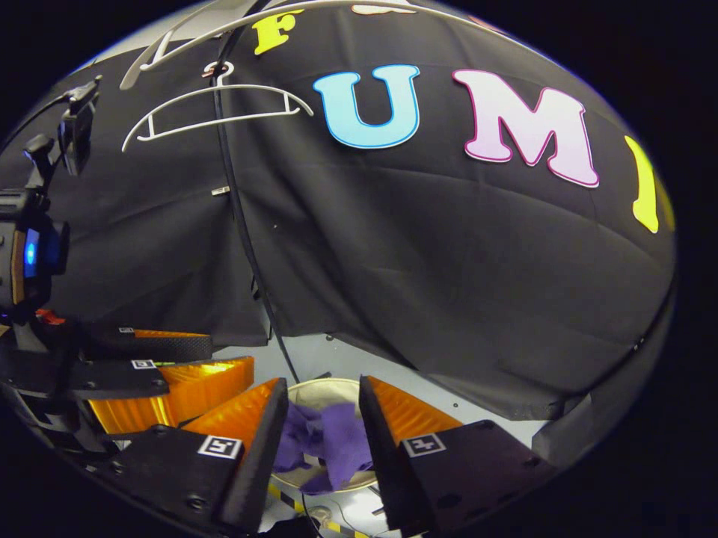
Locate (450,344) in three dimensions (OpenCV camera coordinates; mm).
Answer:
(315, 278, 727)

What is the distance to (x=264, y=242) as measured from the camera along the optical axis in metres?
0.805

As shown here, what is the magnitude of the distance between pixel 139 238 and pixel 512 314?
1.178 metres

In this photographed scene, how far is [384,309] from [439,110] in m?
0.682

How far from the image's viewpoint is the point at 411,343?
82.1cm

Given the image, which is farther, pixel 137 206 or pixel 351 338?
pixel 351 338

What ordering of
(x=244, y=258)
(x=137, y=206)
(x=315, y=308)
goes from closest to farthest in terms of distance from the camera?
(x=137, y=206) → (x=244, y=258) → (x=315, y=308)

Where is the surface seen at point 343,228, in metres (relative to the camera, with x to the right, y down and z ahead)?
(-0.042, -0.134, 0.681)

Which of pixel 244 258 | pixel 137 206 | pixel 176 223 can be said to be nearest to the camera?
pixel 137 206

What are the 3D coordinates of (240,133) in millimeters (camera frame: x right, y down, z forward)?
(-361, -512, 591)

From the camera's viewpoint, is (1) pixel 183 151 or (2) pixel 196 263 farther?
(2) pixel 196 263

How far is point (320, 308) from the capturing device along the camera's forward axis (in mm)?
992

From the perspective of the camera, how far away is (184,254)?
0.689 metres

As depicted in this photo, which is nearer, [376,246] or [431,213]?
[431,213]

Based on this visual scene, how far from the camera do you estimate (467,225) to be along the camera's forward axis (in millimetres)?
510

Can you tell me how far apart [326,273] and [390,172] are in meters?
0.488

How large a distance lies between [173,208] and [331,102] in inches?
24.79

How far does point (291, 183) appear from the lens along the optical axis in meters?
0.673

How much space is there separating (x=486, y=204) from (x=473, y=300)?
297mm

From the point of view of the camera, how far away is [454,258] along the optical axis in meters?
0.574

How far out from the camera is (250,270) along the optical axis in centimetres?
83.8

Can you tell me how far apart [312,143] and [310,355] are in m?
0.972

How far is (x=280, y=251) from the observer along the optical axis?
83.3 centimetres
